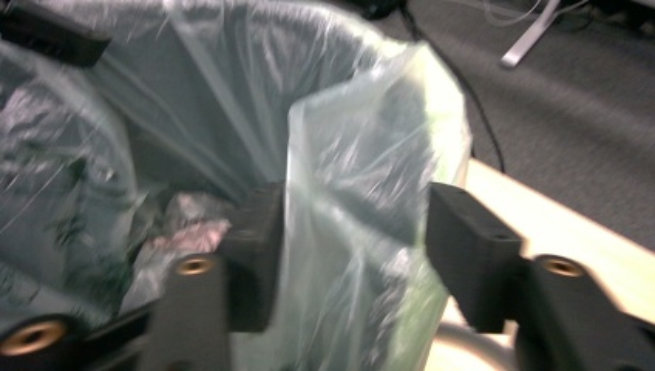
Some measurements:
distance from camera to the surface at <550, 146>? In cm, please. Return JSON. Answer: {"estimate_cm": 128.7}
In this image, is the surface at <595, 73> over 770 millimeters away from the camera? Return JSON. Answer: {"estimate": true}
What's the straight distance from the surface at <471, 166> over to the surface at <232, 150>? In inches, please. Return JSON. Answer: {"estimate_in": 13.5}
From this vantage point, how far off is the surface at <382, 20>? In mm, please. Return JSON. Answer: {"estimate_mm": 1691}
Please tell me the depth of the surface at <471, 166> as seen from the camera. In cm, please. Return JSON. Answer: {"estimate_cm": 47.1}
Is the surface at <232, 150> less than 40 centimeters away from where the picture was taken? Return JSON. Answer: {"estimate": true}
